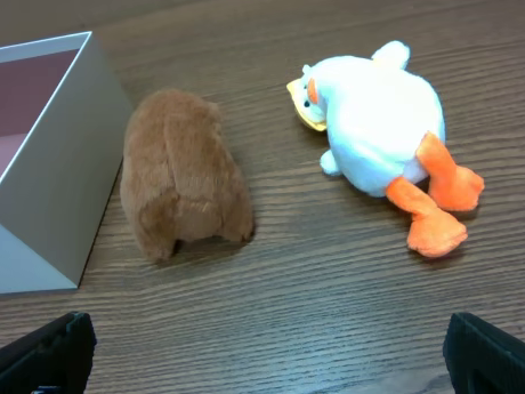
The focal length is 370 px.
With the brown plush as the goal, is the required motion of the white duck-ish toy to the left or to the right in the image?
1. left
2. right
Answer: 1
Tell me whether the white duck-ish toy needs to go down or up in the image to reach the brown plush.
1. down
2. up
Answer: 1
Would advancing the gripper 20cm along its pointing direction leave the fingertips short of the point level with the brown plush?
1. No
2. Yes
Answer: 1
